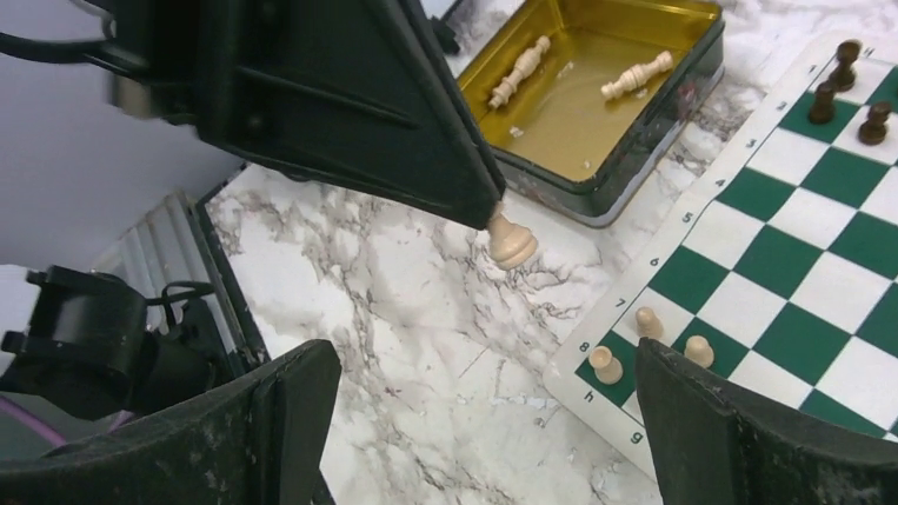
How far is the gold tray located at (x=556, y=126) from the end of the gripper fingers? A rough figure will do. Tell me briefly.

Estimated at 32 centimetres.

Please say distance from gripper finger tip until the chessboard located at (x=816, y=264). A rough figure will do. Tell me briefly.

About 25 centimetres from the chessboard.

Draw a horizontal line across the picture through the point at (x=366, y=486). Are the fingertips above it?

Yes.

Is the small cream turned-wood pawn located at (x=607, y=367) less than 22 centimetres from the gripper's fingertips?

yes

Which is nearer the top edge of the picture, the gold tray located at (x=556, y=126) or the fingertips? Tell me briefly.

The gold tray located at (x=556, y=126) is nearer the top of the picture than the fingertips.

